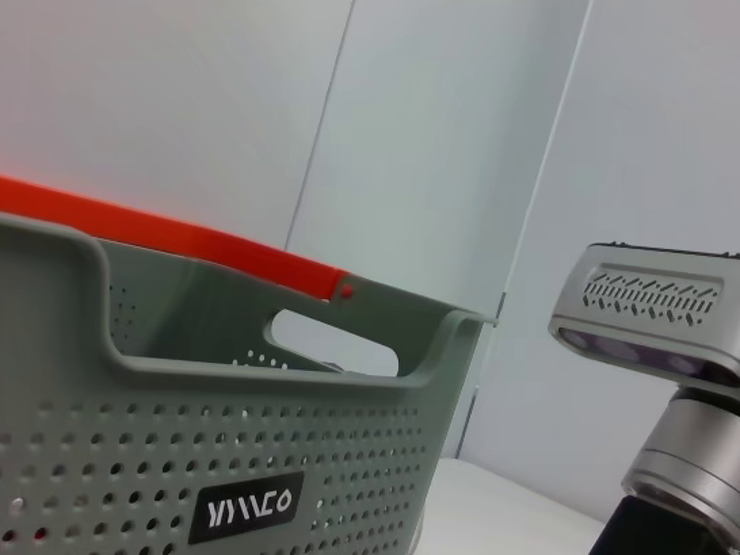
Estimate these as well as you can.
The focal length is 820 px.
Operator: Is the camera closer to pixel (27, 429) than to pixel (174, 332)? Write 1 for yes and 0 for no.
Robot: 1
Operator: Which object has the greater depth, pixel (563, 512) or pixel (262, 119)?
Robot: Probably pixel (563, 512).
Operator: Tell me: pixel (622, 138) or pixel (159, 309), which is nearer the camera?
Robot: Pixel (159, 309), I think.
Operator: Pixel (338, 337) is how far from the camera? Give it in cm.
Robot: The camera is 79.0 cm from pixel (338, 337).
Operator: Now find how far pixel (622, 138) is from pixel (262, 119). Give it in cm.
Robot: Looks like 46.8 cm.
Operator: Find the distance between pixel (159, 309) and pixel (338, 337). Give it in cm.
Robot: I'd say 24.8 cm.
